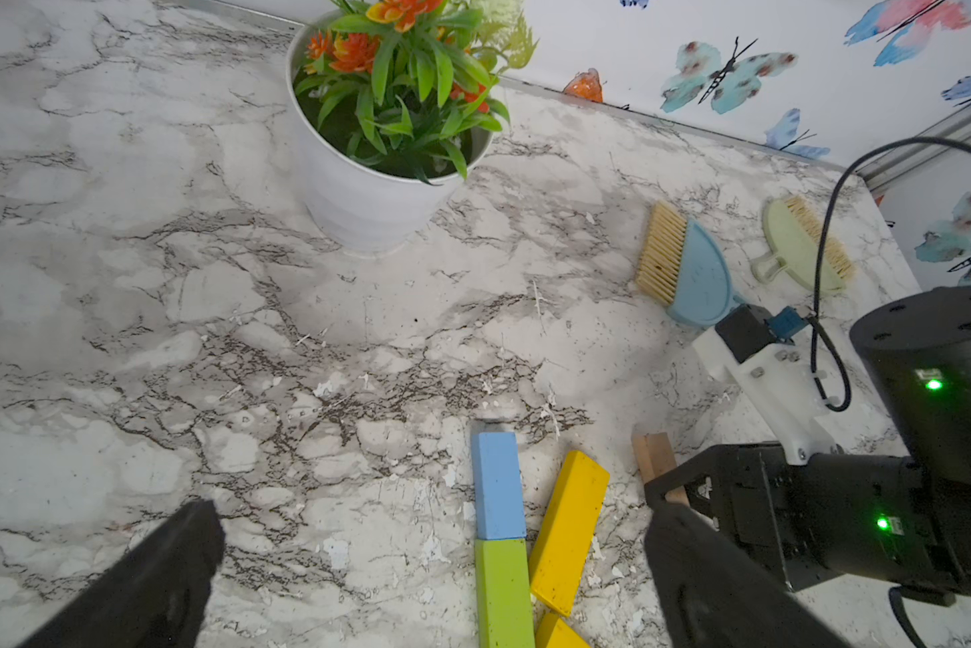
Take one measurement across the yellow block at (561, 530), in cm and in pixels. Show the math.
True size ≈ 3.5 cm
Opposite edges: (542, 525), (591, 539)
Size in the image = sqrt((591 - 542)^2 + (539 - 525)^2) = 51 px
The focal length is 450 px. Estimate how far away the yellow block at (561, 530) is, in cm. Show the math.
Distance from the camera = focal length * true size / size in the image = 450 * 3.5 / 51 = 30.9 cm
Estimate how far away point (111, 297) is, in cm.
28.1
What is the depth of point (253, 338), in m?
0.298
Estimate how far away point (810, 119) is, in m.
0.598
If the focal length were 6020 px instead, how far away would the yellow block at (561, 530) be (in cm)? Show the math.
Distance from the camera = focal length * true size / size in the image = 6020 * 3.5 / 51 = 413.1 cm
